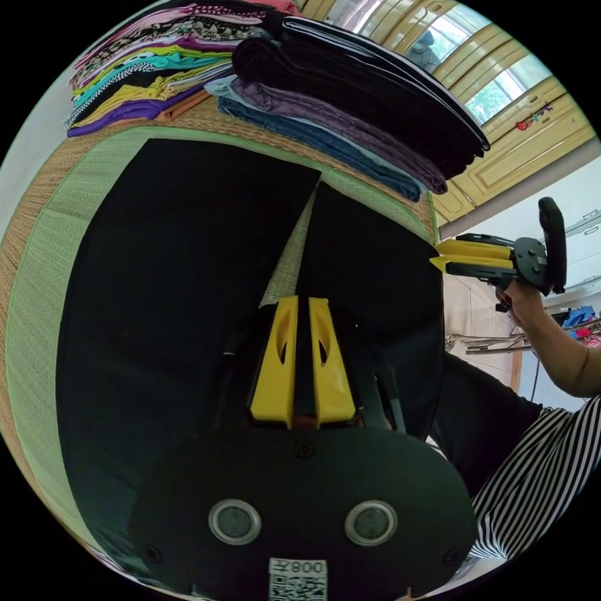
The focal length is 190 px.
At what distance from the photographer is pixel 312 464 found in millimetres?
41

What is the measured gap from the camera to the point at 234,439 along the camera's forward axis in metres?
0.047

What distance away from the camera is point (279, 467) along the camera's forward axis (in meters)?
0.041

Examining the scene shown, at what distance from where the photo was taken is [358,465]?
40mm

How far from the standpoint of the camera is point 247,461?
1.65 inches

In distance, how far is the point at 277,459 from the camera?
0.140ft

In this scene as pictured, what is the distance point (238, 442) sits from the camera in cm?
4.7

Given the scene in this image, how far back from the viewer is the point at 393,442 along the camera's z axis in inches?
1.75
